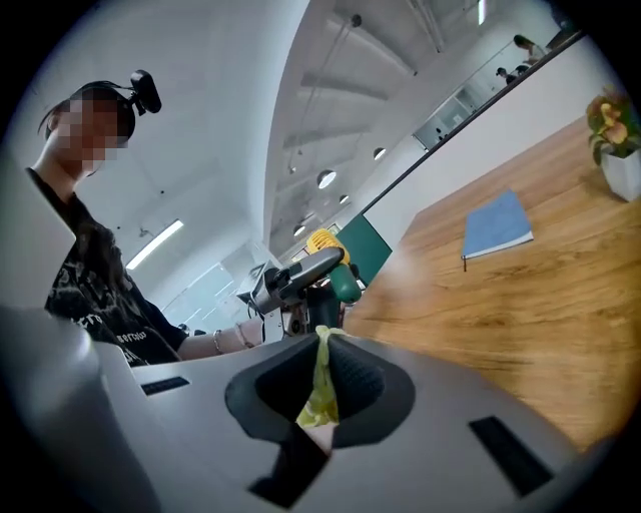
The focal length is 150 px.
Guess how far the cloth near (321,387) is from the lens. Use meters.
0.088 m

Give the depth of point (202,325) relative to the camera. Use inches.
109.8 in

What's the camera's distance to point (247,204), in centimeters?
289.4 cm

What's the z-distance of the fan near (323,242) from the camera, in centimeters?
22.7 cm

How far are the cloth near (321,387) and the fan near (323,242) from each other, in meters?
0.180 m

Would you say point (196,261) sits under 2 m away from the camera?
nope

